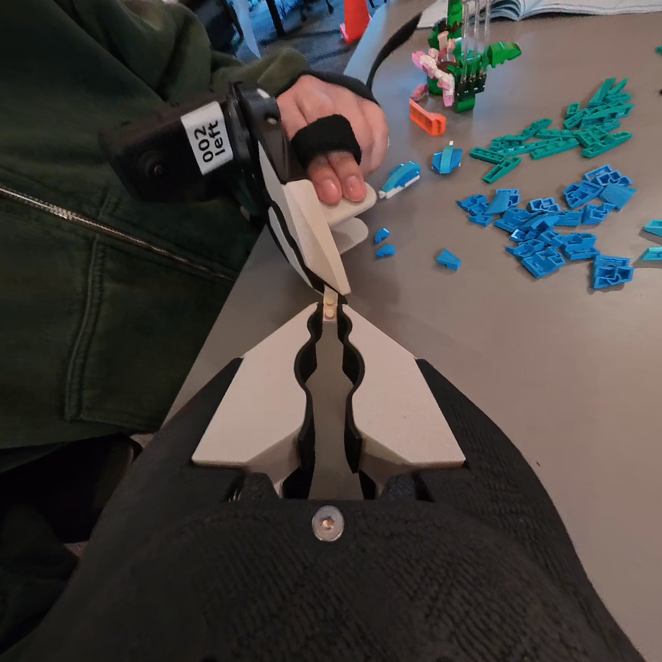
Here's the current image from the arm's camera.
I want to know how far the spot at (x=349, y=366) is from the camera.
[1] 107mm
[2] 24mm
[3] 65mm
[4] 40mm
1
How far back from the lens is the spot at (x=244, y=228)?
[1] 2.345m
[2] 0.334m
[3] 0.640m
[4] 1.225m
2
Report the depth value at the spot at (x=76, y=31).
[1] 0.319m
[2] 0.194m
2
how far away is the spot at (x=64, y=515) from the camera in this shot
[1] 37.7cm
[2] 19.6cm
2
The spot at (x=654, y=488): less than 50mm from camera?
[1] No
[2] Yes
1
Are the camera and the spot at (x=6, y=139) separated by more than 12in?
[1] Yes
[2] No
2
